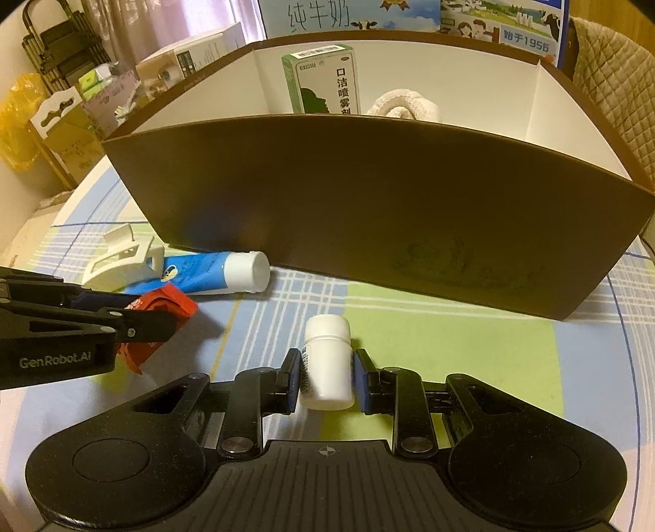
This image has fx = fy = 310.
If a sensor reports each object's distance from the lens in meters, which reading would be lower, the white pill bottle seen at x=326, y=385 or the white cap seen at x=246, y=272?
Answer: The white pill bottle.
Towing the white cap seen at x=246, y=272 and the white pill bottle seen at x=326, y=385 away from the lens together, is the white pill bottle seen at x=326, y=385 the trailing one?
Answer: Yes.
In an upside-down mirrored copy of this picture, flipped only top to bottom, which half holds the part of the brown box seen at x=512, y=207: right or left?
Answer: Right.
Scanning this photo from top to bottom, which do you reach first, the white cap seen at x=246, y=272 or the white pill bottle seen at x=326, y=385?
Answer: The white cap.
